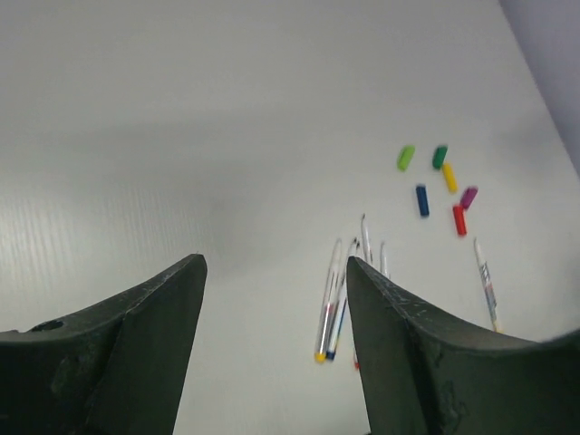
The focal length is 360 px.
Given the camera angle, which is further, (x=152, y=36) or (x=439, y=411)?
(x=152, y=36)

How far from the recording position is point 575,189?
63.4 cm

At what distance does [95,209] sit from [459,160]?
480mm

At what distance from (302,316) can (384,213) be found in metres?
0.169

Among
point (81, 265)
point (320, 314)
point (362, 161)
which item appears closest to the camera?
point (81, 265)

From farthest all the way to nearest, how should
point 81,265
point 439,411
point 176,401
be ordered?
point 81,265, point 176,401, point 439,411

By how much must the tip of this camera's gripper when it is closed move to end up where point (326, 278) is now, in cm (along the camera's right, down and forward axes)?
(3.9, 4.4, 22.8)

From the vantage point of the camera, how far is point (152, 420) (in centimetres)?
9.6

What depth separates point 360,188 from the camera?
432 millimetres

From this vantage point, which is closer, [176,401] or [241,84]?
[176,401]

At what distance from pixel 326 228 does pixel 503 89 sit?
488 mm

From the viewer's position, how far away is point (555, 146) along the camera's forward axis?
64.9 centimetres

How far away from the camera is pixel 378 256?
0.413 metres

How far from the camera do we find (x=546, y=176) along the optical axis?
1.994ft

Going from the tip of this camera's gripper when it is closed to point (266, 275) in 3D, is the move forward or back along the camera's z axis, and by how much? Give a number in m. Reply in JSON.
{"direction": "forward", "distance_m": 0.202}

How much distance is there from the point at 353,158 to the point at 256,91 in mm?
142

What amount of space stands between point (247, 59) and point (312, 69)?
0.088 m

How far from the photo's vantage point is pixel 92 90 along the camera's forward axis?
1.105ft

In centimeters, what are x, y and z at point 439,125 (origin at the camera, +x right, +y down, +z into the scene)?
(22.7, -14.2, 53.0)

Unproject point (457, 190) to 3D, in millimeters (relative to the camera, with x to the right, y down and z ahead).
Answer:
(238, -41, 501)

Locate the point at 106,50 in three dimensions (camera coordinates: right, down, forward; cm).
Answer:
(-18.4, -17.1, 35.4)

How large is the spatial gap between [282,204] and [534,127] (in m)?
0.544

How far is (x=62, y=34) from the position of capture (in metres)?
0.341

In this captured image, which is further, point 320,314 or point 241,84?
point 241,84

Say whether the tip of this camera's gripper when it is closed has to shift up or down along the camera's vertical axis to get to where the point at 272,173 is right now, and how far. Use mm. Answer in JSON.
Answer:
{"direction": "up", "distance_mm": 69}

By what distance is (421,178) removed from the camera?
0.481 m

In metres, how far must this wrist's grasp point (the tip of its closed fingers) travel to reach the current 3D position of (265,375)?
0.214
